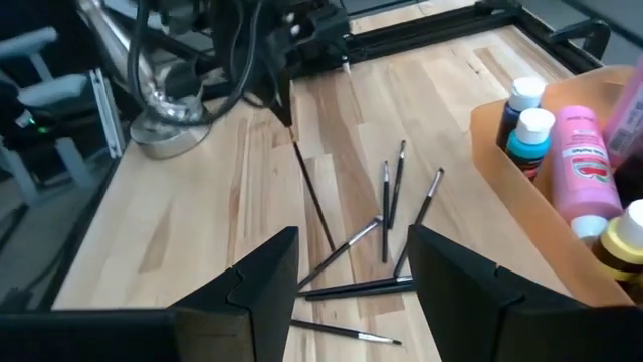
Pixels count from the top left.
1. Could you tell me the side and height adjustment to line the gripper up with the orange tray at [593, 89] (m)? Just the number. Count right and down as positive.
[0.291, -0.023]
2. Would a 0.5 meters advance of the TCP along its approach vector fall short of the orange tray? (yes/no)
No
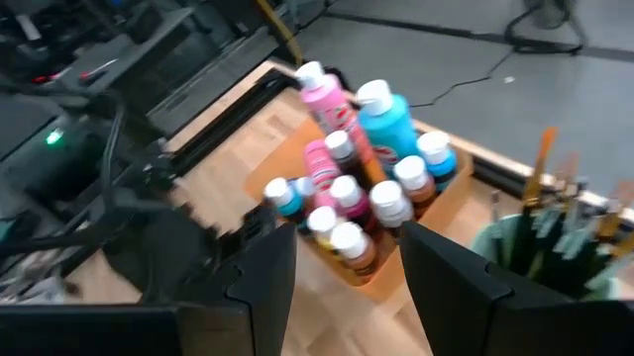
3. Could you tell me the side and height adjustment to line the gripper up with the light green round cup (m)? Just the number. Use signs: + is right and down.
[0.163, 0.078]
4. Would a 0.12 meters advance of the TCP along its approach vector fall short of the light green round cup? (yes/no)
No
